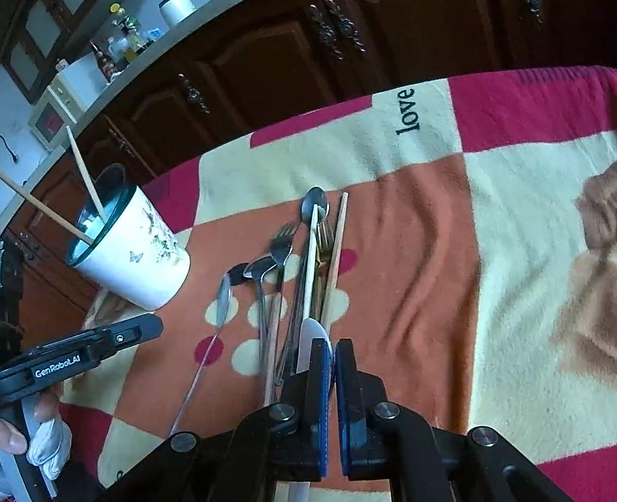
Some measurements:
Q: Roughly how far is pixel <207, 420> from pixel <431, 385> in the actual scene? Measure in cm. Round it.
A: 17 centimetres
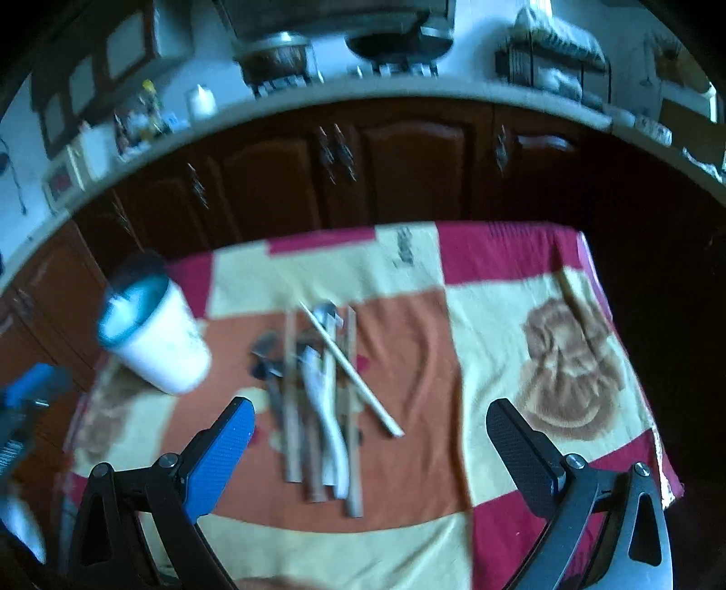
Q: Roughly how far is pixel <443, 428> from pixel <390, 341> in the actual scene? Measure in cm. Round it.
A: 12 centimetres
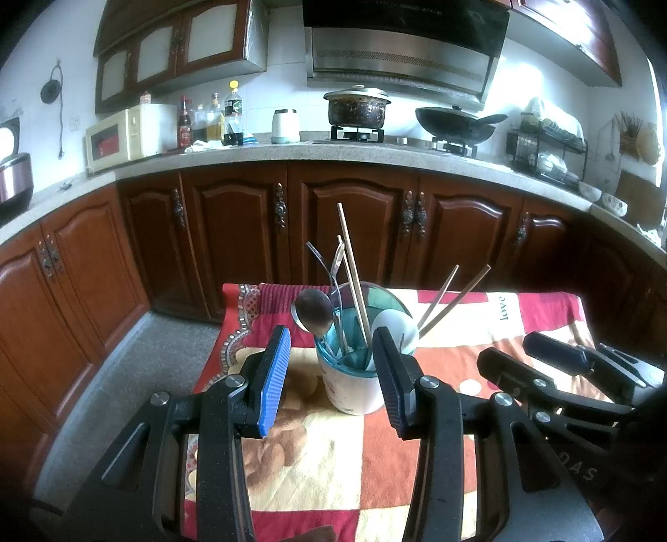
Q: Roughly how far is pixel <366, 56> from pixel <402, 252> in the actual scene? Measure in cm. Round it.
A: 92 centimetres
